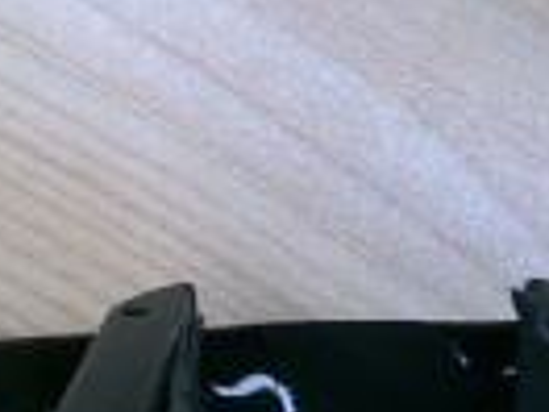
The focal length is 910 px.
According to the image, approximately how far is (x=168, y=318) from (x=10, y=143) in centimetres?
5.4

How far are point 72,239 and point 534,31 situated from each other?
0.239 feet

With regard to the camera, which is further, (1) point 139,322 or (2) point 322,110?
(2) point 322,110

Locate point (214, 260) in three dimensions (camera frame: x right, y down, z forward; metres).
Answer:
(-0.008, 0.008, 0.125)

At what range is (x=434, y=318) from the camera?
0.123 meters

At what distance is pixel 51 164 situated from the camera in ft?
0.423

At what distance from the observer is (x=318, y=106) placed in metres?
0.131

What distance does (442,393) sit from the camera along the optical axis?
0.092 m

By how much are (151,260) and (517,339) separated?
0.053m

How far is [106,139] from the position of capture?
0.427 ft

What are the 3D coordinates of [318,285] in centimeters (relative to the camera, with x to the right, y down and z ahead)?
(0.6, 1.1, 12.4)

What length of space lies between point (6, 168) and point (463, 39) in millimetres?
68

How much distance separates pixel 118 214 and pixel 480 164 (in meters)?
0.051

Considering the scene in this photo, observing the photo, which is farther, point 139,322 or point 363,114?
point 363,114

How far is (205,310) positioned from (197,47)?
0.038 meters

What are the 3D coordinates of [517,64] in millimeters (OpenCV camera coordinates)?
(35, -20, 133)

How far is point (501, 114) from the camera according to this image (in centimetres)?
13.1

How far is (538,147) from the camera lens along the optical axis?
12.9 centimetres

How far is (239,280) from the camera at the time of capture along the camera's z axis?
12.4 centimetres

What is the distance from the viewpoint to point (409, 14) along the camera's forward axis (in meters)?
0.135
